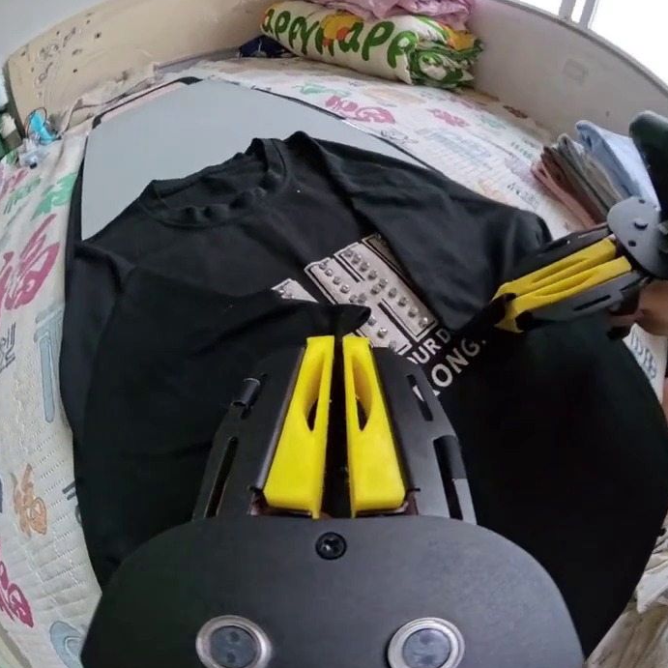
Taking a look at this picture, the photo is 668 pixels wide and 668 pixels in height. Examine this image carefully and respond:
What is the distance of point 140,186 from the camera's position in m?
0.354

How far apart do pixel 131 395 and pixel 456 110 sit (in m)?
1.257

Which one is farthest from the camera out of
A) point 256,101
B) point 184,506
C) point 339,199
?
point 256,101

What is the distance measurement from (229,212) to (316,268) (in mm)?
149

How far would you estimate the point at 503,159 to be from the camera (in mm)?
540

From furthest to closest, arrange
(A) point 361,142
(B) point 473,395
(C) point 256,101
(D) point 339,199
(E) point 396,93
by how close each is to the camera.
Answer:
(E) point 396,93, (C) point 256,101, (A) point 361,142, (D) point 339,199, (B) point 473,395

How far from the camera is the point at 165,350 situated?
22.6cm

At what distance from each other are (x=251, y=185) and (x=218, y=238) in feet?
0.367

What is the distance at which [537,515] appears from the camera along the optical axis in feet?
0.566

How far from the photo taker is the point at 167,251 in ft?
0.914

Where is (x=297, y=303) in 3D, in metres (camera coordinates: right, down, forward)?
(-0.035, -0.029, 0.254)

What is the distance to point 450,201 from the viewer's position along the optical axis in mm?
358

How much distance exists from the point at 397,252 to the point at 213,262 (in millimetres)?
205

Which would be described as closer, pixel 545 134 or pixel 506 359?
pixel 506 359

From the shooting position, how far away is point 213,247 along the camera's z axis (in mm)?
284

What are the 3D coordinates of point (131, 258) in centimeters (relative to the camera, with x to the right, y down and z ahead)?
(-25.0, -9.2, 27.3)

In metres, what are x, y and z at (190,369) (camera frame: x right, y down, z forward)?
(-0.127, 0.032, 0.220)

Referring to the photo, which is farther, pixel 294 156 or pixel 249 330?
pixel 294 156

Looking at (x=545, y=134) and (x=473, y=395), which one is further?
(x=545, y=134)

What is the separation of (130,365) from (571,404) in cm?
45.7

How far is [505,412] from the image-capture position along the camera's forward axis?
0.219 m

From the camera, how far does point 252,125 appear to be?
459 millimetres

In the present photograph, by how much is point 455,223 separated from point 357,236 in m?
0.148
